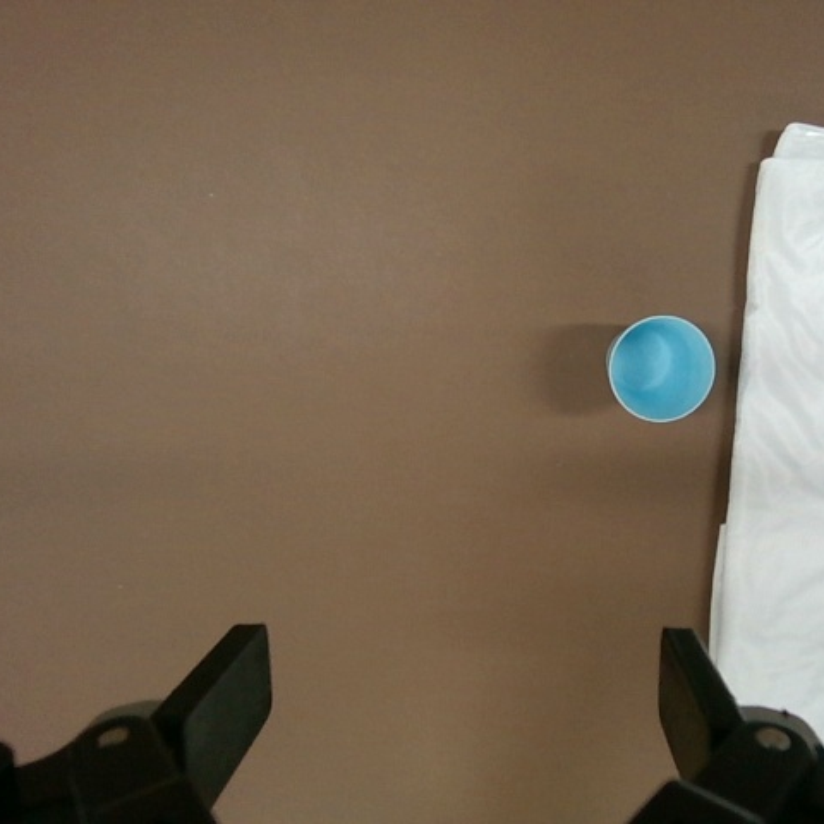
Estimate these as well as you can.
(1) Determine the lateral and vertical displacement of the end effector required to align it with the blue cup located at (663, 359) in the tool frame.
Solution: 5 inches to the right, then 3 inches up.
(2) What's the approach distance from the fingertips to the blue cup located at (663, 359)?
Solution: About 15 inches.
